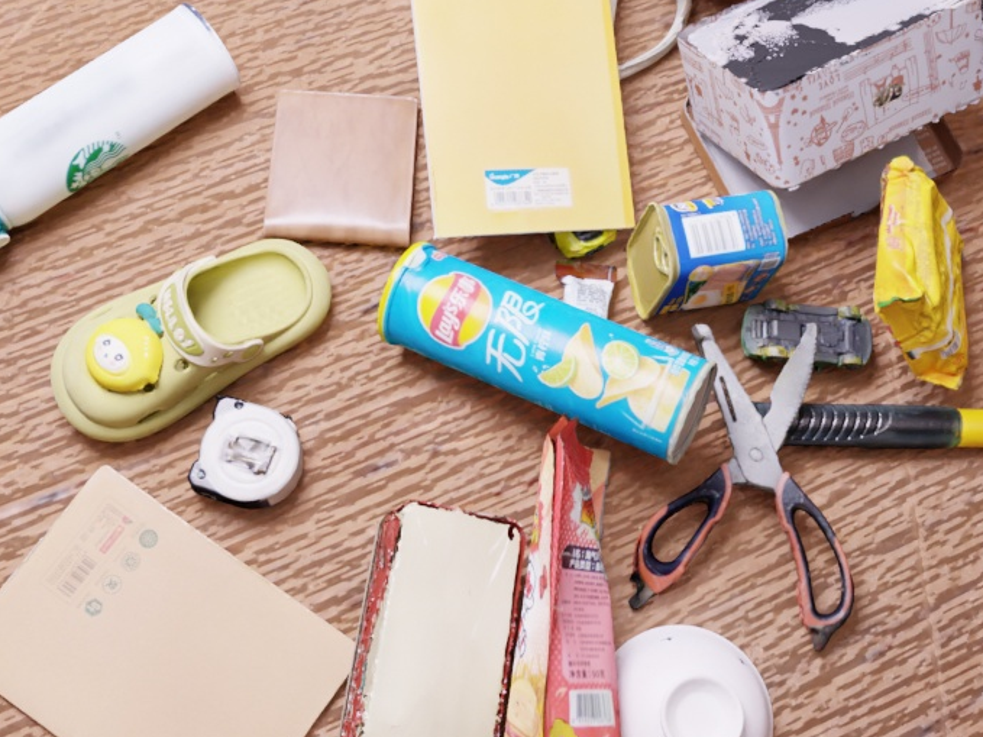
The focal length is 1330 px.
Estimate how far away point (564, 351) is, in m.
0.810
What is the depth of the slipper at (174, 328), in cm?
84.9
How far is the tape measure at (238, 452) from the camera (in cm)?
84.9
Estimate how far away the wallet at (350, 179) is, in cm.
92.4
